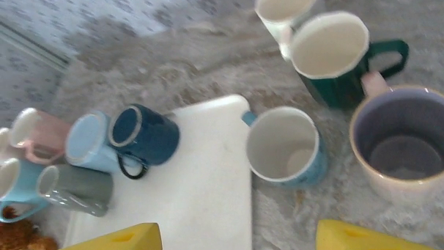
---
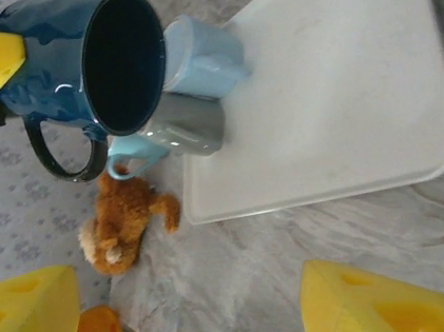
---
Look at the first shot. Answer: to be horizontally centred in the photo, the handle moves left.
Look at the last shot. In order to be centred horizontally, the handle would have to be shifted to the right.
